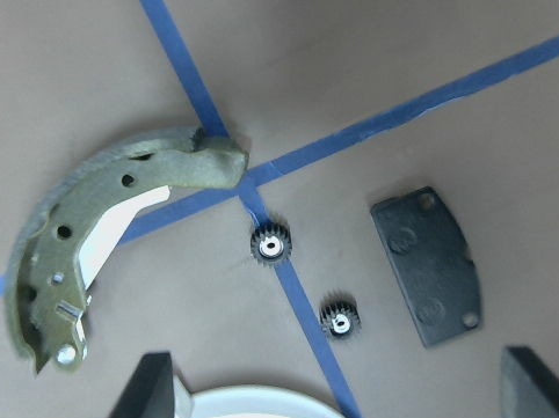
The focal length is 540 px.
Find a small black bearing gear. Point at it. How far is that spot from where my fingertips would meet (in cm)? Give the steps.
Where the fingertips would meet: at (332, 360), depth ≈ 16.0 cm
Small black bearing gear: at (270, 241), depth ≈ 29.0 cm
Ahead = object depth − fingertip depth = 29.0 − 16.0 = 13.0 cm
Right of the fingertips ≈ -2.4 cm
Down from the fingertips ≈ -1.7 cm
Distance = √(ahead² + right² + down²) = √(13.0² + (-2.4)² + (-1.7)²) = 13.3 cm
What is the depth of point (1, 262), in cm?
29.3
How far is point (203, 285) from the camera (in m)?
0.304
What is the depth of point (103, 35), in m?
0.266
